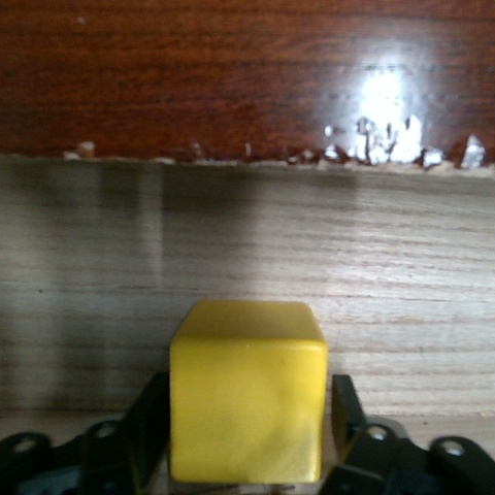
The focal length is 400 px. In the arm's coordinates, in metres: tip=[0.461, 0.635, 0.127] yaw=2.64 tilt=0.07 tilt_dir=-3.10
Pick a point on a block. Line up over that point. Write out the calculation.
Block: pixel (246, 392)
Going straight down, the gripper lands at: (255, 394)
Offset right in the picture ≈ -0.003 m
Offset up in the picture ≈ 0.018 m
Picture right, in the arm's axes = (cos(yaw), sin(yaw)) = (cos(2.64), sin(2.64)) = (-0.877, 0.481)
Picture up, in the arm's axes = (-sin(yaw), cos(yaw)) = (-0.481, -0.877)
Move = offset right × picture right + offset up × picture up = -0.003 × (-0.877, 0.481) + 0.018 × (-0.481, -0.877) = (-0.006, -0.017) m
Target = tip + move = (0.461, 0.635) + (-0.006, -0.017) = (0.455, 0.618) m
Distance to move = √((-0.006)² + (-0.017)²) = 0.018 m
Lined up before the move (within 0.02 m)? 0.018 < 0.02, so yes
